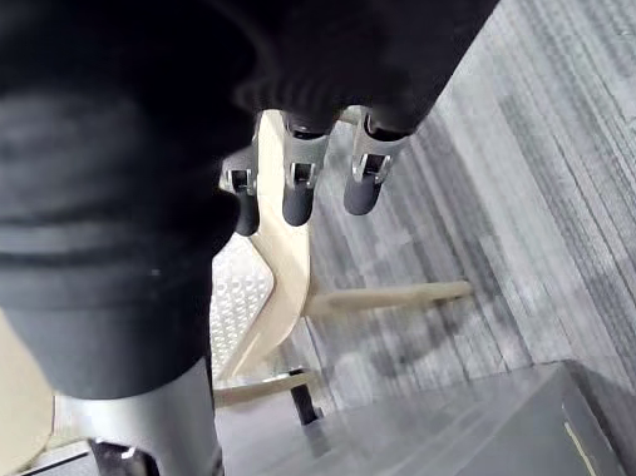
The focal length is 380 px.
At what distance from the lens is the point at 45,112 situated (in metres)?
0.04

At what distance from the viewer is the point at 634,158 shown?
52.6cm

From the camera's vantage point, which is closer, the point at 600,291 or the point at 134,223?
the point at 134,223

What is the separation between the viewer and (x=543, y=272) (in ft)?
1.93

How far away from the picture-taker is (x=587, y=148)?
21.99 inches

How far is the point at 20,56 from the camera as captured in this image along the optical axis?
0.04 m

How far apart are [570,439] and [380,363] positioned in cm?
37.5

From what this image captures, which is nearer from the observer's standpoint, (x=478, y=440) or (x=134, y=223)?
(x=134, y=223)

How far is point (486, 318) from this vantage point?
2.110 ft

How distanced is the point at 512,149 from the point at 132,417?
66.7cm

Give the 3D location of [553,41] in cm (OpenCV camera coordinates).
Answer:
(32.8, -27.3, 58.5)

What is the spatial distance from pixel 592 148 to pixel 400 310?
1.256 ft

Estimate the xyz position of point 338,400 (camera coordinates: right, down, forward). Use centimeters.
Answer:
(4.8, 37.7, 85.3)

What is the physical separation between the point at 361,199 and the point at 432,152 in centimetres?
56.2

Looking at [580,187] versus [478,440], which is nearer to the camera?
[478,440]

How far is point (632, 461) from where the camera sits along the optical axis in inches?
20.32

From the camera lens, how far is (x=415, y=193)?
72.1 cm
